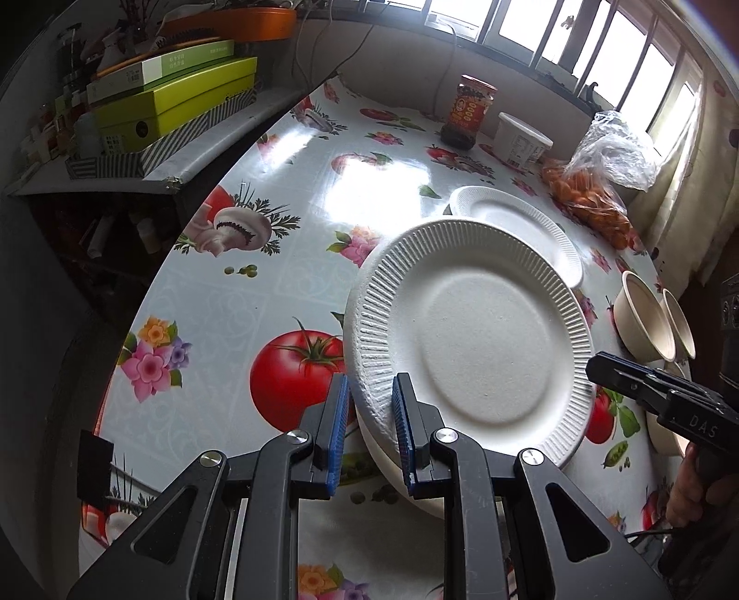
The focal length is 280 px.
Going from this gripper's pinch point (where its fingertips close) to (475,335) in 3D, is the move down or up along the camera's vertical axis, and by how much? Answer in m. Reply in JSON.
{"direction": "up", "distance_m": 0.020}

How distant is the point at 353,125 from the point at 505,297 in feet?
1.22

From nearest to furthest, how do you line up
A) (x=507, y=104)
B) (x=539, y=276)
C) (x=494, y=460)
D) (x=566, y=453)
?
1. (x=494, y=460)
2. (x=566, y=453)
3. (x=539, y=276)
4. (x=507, y=104)

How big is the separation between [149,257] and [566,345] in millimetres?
729

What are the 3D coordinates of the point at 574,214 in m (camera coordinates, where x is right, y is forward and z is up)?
(0.390, 0.407, 0.180)

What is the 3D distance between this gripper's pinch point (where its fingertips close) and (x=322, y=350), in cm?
5.0

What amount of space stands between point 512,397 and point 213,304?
19.8 centimetres

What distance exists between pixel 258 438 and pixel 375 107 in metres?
0.59

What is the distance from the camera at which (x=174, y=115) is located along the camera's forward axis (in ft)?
0.79

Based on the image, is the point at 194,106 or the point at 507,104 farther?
the point at 507,104

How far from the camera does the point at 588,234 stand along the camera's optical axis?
0.38m

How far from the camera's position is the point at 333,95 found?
0.42 metres

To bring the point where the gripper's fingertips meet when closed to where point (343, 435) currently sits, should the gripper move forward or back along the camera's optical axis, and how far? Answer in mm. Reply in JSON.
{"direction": "back", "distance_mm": 40}

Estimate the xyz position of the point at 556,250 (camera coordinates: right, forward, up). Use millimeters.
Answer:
(227, 282, 71)

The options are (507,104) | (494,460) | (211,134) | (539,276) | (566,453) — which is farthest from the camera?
(507,104)

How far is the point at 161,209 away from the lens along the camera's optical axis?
0.47m

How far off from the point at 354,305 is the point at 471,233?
9.8 cm

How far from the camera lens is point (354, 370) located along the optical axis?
0.12 meters

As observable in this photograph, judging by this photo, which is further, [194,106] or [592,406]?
[194,106]

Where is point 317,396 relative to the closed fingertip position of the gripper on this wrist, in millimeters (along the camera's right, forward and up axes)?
(-29, 25, -15)

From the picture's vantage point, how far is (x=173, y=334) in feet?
0.50

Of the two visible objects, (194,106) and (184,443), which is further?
(194,106)

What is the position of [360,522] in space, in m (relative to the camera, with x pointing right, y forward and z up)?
(-0.003, 0.119, -0.113)

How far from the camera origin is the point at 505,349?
0.16 m

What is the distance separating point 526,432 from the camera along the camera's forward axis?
133 millimetres

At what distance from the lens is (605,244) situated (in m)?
0.38

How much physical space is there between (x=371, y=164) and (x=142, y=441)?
1.144 feet
